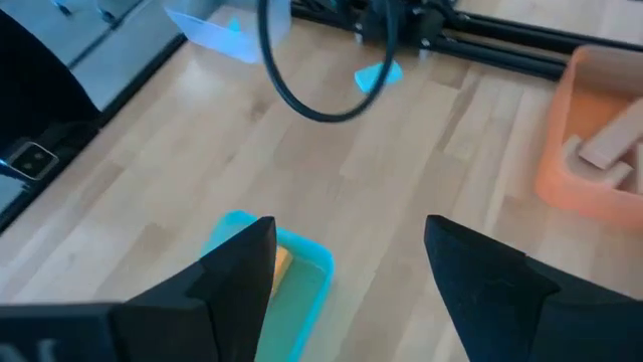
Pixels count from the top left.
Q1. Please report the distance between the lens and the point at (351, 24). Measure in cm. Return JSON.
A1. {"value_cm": 52.8}

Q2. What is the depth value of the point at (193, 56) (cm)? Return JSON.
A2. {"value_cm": 56.2}

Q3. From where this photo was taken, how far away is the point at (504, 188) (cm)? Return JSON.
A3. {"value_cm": 37.7}

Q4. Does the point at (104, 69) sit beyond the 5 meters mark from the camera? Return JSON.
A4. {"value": false}

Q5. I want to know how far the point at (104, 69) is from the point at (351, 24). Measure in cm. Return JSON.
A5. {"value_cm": 191.6}

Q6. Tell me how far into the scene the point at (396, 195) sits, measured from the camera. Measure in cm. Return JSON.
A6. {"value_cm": 39.1}

